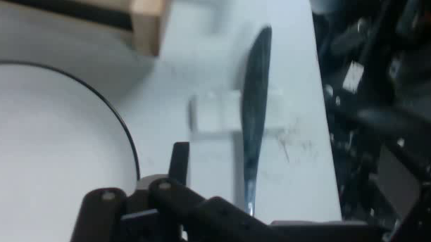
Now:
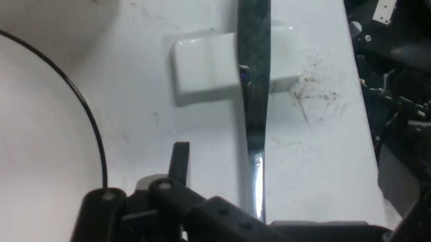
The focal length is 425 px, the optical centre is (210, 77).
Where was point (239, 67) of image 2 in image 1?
[242, 117]
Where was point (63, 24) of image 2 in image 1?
[112, 73]
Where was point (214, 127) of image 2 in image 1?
[219, 161]
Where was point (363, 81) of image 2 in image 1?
[332, 135]
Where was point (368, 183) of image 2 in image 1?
[331, 213]
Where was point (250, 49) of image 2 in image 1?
[251, 104]
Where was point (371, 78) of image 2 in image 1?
[339, 136]
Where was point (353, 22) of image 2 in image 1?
[326, 87]
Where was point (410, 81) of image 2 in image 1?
[372, 142]
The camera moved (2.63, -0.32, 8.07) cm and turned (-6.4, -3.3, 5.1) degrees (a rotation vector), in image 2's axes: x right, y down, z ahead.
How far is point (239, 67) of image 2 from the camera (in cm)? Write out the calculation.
In image 1: (242, 117)
Lens distortion: small
With the camera's turn undone = (242, 117) rotated by (6.4, 3.3, -5.1) degrees = (268, 65)
Disparity in x = 268 - 239 = 29 px
Pixels from centre = 268 - 210 = 58 px
Depth = (focal length * move right - pixels from centre * move ahead) / disparity = (425 * 2.63 - 58 * 8.07) / 29 = (1117.75 - 468.06) / 29 = 649.69 / 29 = 22.4 cm
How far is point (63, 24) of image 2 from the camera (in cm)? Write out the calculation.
In image 1: (112, 73)
Lens distortion: small
With the camera's turn undone = (112, 73) rotated by (6.4, 3.3, -5.1) degrees = (135, 33)
Disparity in x = 135 - 63 = 72 px
Pixels from centre = 135 - 210 = -75 px
Depth = (focal length * move right - pixels from centre * move ahead) / disparity = (425 * 2.63 - (-75) * 8.07) / 72 = (1117.75 - (-605.25)) / 72 = 1723 / 72 = 23.9 cm
